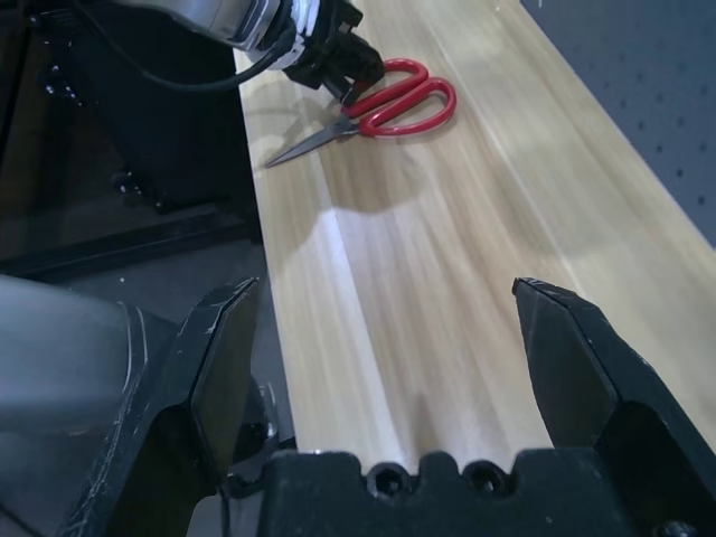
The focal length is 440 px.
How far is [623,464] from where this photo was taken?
3.14 inches

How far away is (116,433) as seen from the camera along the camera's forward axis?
73 mm

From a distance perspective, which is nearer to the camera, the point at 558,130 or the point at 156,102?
the point at 558,130

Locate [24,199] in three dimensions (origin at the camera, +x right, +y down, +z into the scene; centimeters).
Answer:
(-83.3, -16.4, 110.9)

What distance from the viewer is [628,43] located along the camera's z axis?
1.054 ft

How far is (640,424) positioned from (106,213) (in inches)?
47.32

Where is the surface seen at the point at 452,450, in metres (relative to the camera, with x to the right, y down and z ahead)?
(0.052, 0.097, 0.231)

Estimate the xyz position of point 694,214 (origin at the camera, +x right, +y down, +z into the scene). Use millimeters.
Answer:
(230, -34, 298)

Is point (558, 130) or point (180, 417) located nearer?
point (180, 417)

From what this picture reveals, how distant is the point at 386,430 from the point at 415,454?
0.063 feet

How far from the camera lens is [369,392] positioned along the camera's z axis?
248 millimetres

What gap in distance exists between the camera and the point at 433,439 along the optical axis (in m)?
0.23

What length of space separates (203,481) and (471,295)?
0.709 ft

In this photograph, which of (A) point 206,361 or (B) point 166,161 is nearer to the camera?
(A) point 206,361

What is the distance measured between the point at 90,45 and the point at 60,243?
526 mm

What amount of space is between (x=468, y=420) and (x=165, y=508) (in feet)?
0.63

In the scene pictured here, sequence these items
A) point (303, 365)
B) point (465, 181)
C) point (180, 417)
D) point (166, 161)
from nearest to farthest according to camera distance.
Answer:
point (180, 417) → point (303, 365) → point (465, 181) → point (166, 161)

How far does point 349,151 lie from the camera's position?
0.34 meters

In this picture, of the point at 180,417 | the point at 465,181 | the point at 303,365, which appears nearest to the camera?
the point at 180,417

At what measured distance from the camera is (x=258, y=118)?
36.8cm

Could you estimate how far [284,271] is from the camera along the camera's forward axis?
0.29 meters

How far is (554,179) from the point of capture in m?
0.32

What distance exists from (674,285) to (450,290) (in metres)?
0.14
